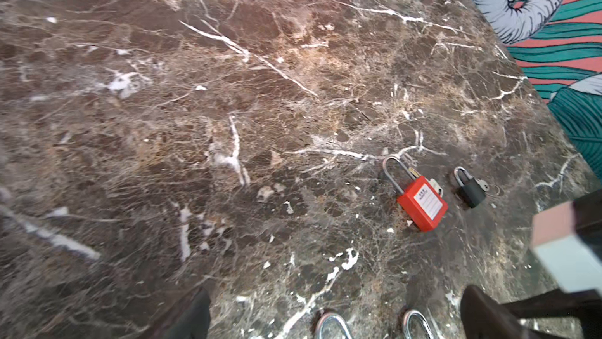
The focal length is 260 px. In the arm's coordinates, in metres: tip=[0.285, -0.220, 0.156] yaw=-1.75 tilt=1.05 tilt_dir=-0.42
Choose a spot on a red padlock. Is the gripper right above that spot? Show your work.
Red padlock: at (418, 199)
Where the gripper would land: (262, 310)
Offset right in the image ≈ 0.153 m
Offset up in the image ≈ 0.098 m
Image right, in the arm's axes = (cos(yaw), sin(yaw)) = (cos(-1.75), sin(-1.75)) = (-0.178, -0.984)
Image up, in the arm's axes = (-sin(yaw), cos(yaw)) = (0.984, -0.178)
Move = offset right × image right + offset up × image up = 0.153 × (-0.178, -0.984) + 0.098 × (0.984, -0.178) = (0.069, -0.168) m
Target = tip + move = (0.285, -0.220) + (0.069, -0.168) = (0.354, -0.388) m
Distance to move = √(0.069² + (-0.168)²) = 0.182 m
Lined up (within 0.02 m)? 0.182 ≥ 0.02, so no
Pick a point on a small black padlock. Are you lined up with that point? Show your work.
Small black padlock: at (470, 190)
Where the gripper would land: (262, 310)
Offset right in the image ≈ 0.248 m
Offset up in the image ≈ 0.125 m
Image right, in the arm's axes = (cos(yaw), sin(yaw)) = (cos(-1.75), sin(-1.75)) = (-0.178, -0.984)
Image up, in the arm's axes = (-sin(yaw), cos(yaw)) = (0.984, -0.178)
Move = offset right × image right + offset up × image up = 0.248 × (-0.178, -0.984) + 0.125 × (0.984, -0.178) = (0.079, -0.266) m
Target = tip + move = (0.285, -0.220) + (0.079, -0.266) = (0.364, -0.486) m
Distance to move = √(0.079² + (-0.266)²) = 0.277 m
Lined up (within 0.02 m)? 0.277 ≥ 0.02, so no
